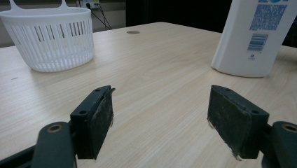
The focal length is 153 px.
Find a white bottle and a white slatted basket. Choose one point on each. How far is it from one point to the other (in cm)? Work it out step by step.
White bottle: pixel (256, 36), depth ~ 25.7 cm
White slatted basket: pixel (52, 38), depth ~ 24.4 cm
Gap across the image ~ 33.8 cm
Depth gap = 25.7 - 24.4 = 1.3 cm
Distance = sqrt(gap across the image**2 + depth gap**2) = sqrt(33.8**2 + 1.3**2) = 33.8 cm
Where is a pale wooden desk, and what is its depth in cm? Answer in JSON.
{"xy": [157, 70], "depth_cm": 30.3}
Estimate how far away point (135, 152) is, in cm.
14.6
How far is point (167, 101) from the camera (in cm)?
21.9
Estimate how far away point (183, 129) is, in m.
0.175
